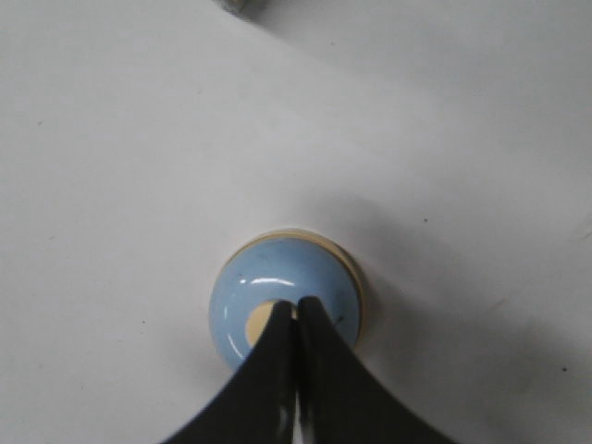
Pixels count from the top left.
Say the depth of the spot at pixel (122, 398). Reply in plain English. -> I'd estimate 20.7 cm.
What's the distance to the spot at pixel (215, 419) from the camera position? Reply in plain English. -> Close to 6.7 cm.
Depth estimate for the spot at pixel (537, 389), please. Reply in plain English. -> Its depth is about 19.0 cm.
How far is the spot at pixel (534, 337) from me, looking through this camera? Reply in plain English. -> The camera is 19.0 cm from the spot at pixel (534, 337).
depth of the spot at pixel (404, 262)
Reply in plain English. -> I'd say 19.5 cm.
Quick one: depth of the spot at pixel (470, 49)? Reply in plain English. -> Estimated at 19.3 cm.
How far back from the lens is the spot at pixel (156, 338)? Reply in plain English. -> That's 20.5 cm.
